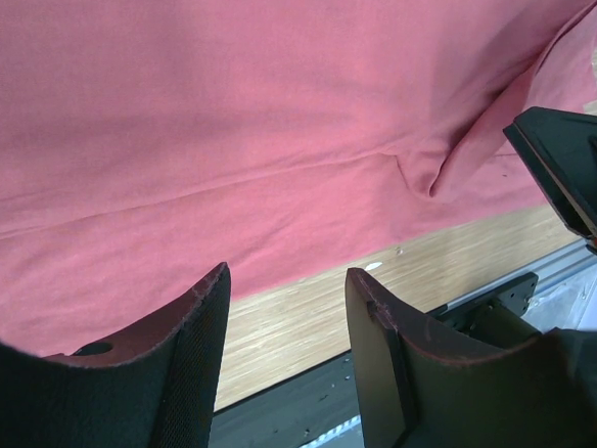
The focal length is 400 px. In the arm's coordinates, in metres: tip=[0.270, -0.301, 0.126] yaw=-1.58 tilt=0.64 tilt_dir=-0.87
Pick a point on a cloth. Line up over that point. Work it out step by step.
Cloth: pixel (283, 127)
Going straight down, the gripper lands at: (198, 177)
Offset right in the picture ≈ 0.055 m
Offset up in the picture ≈ 0.024 m
Picture right, in the arm's axes = (cos(yaw), sin(yaw)) = (cos(-1.58), sin(-1.58)) = (-0.009, -1.000)
Picture up, in the arm's axes = (-sin(yaw), cos(yaw)) = (1.000, -0.009)
Move = offset right * picture right + offset up * picture up = 0.055 * (-0.009, -1.000) + 0.024 * (1.000, -0.009) = (0.024, -0.055) m
Goal = tip + move = (0.270, -0.301) + (0.024, -0.055) = (0.294, -0.356) m
Distance to move = sqrt(0.024^2 + (-0.055)^2) = 0.060 m
Lined up to begin with (within 0.02 m)? 0.060 >= 0.02, so no
